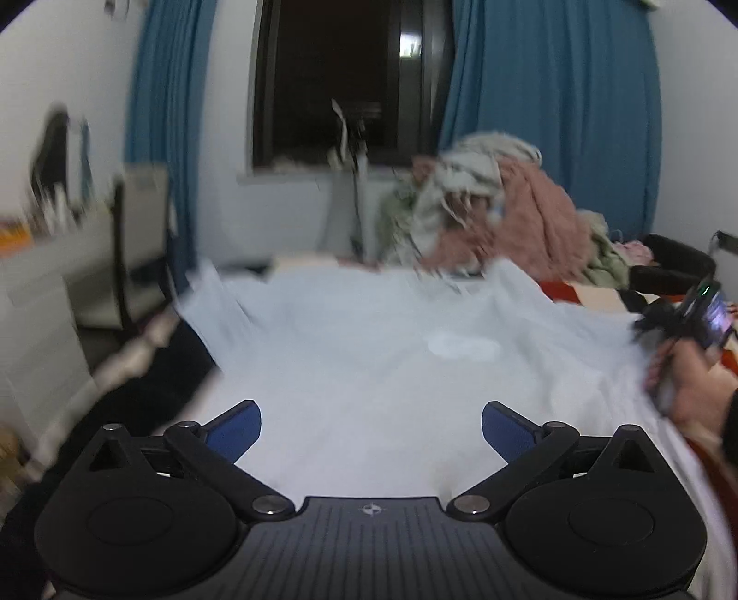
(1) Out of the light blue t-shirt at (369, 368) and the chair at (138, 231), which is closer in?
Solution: Pretty sure it's the light blue t-shirt.
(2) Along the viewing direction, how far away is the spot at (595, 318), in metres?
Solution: It's roughly 0.519 metres from the lens.
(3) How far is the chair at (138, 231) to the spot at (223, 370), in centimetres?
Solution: 109.1 centimetres or so.
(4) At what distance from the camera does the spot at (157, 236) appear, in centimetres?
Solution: Its depth is about 119.7 centimetres.
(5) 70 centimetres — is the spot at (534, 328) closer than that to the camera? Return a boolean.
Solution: True
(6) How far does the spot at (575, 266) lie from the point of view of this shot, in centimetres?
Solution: That's 117.9 centimetres.
